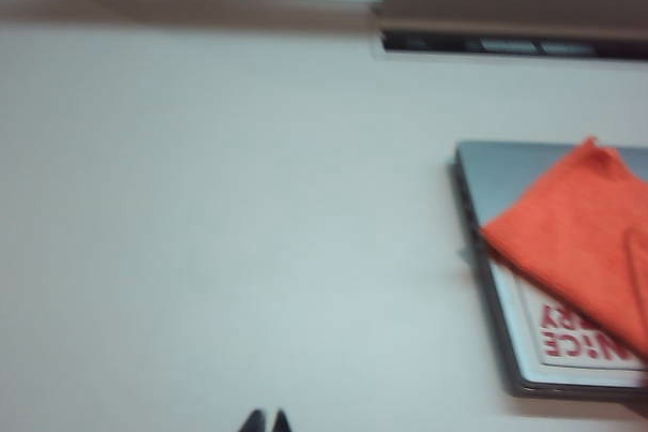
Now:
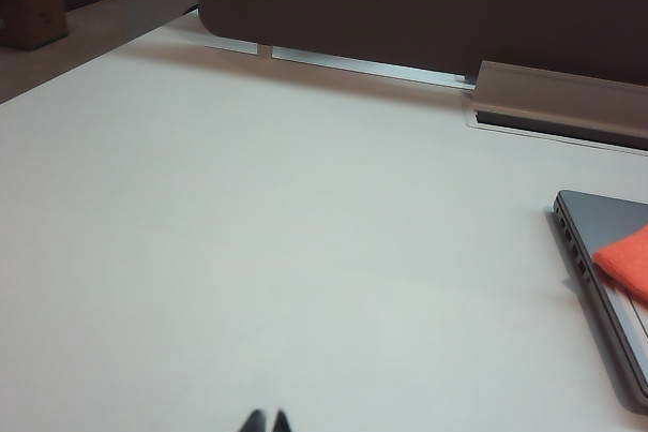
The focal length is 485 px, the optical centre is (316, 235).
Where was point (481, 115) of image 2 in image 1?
[389, 36]
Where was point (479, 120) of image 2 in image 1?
[386, 46]
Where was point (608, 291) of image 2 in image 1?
[495, 266]
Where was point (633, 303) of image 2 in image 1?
[517, 279]
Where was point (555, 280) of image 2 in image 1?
[452, 251]
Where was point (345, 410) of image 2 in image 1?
out of view
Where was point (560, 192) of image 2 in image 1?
[459, 144]
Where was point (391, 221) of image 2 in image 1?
[291, 208]
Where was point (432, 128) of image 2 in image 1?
[336, 67]
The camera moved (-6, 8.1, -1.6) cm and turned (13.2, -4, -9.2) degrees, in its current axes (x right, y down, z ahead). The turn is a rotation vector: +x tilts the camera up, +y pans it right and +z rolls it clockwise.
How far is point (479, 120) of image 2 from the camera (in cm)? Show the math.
In image 1: (386, 46)
Lens distortion: small
Corrected for the turn = (386, 46) rotated by (-13.2, 4, 9.2) degrees = (435, 179)
Disparity in y = 179 - 120 = 59 px
Pixels from centre = 179 - 235 = -56 px
Depth = (focal length × move down - pixels from centre × move ahead) / disparity = (485 × 8.1 - (-56) × (-1.6)) / 59 = (3928.5 - 89.6) / 59 = 3838.9 / 59 = 65.1 cm
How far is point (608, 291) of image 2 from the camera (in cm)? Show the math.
In image 1: (495, 266)
Lens distortion: small
Corrected for the turn = (495, 266) rotated by (-13.2, 4, 9.2) degrees = (527, 418)
Disparity in y = 418 - 291 = 127 px
Pixels from centre = 418 - 235 = 183 px
Depth = (focal length × move down - pixels from centre × move ahead) / disparity = (485 × 8.1 - 183 × (-1.6)) / 127 = (3928.5 - (-292.8)) / 127 = 4221.3 / 127 = 33.2 cm
